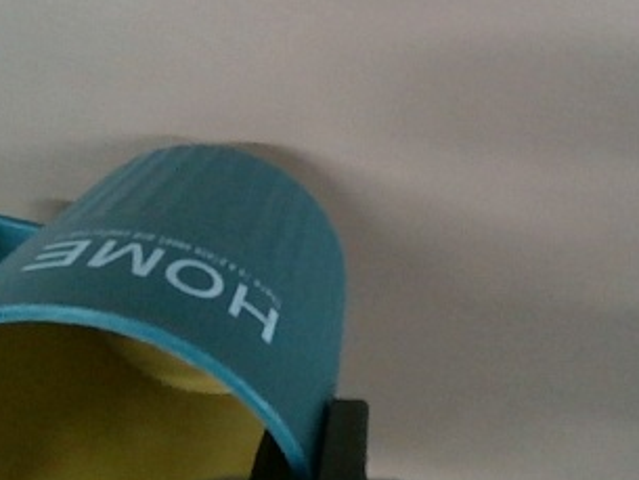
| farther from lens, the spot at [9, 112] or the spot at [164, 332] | The spot at [9, 112] |
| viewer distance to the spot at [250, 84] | 8.7 in |
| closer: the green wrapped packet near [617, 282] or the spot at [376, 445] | Not in view |
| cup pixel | [122, 319] |
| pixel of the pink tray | Not in this picture |
